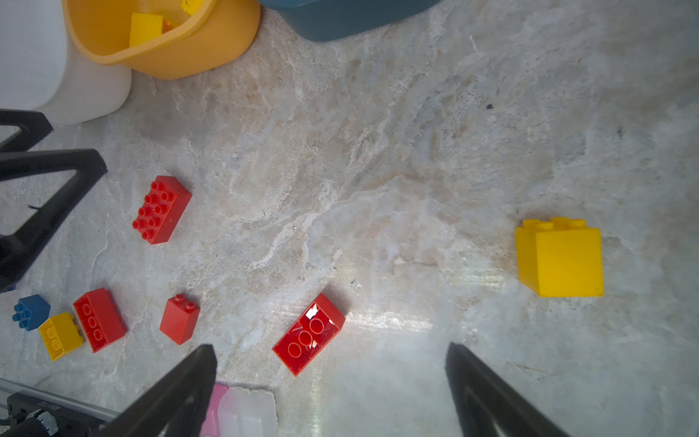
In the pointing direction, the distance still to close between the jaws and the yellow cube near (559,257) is 60mm.
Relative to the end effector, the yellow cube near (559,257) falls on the right.
